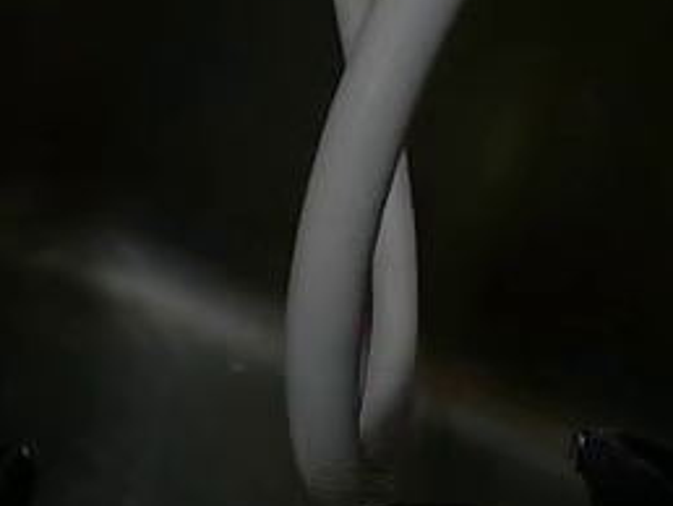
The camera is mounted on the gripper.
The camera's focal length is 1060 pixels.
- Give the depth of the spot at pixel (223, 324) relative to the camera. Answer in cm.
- Close to 33.8 cm.
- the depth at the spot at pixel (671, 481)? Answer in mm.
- Looks like 94 mm.
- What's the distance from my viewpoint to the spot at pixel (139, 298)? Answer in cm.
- Around 33.2 cm.
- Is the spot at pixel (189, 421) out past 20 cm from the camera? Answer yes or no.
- yes
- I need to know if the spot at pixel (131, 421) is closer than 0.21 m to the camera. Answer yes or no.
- no
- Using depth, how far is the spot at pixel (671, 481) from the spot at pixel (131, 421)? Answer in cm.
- My estimate is 24.7 cm.
